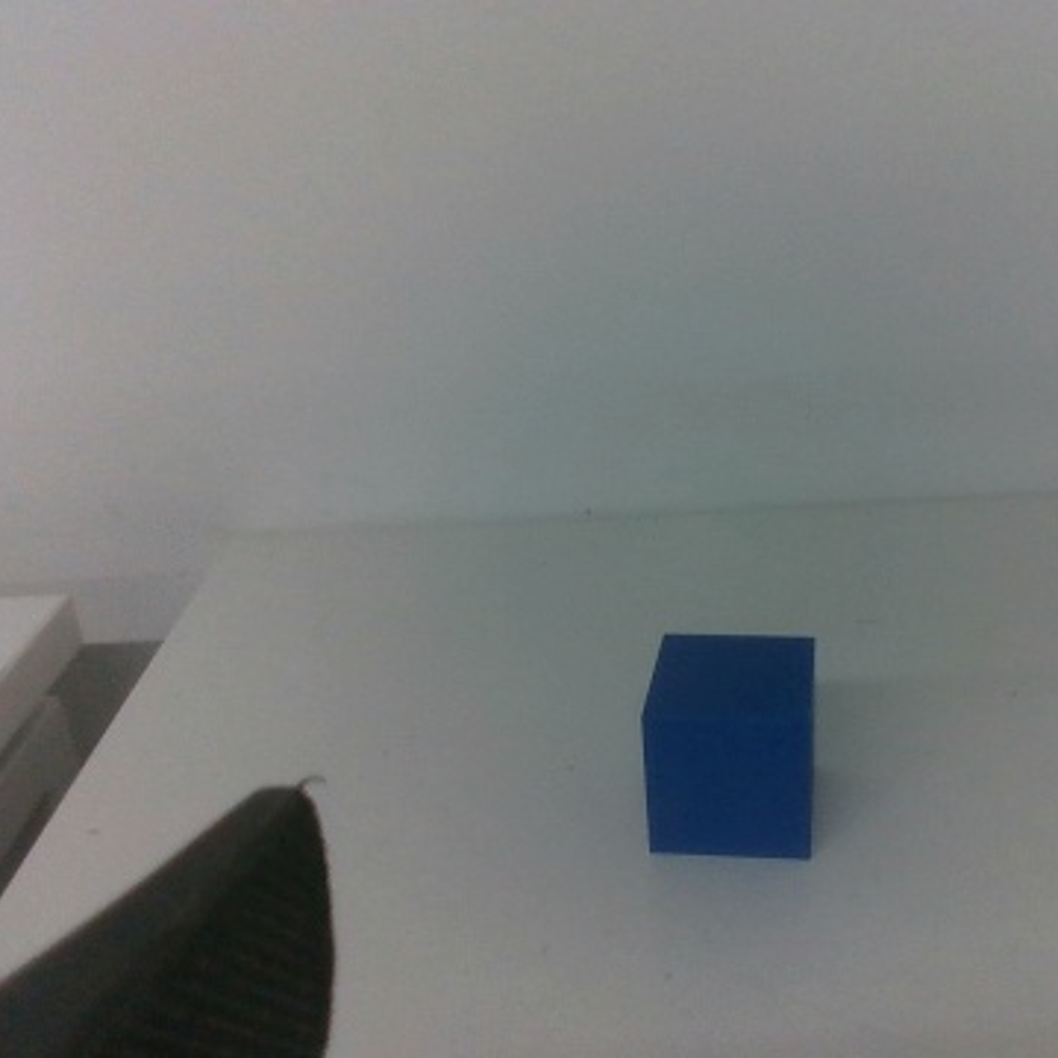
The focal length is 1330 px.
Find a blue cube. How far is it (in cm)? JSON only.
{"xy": [733, 745], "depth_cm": 39.5}
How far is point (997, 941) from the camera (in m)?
0.377
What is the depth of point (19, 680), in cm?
53.8
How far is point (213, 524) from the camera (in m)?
0.641
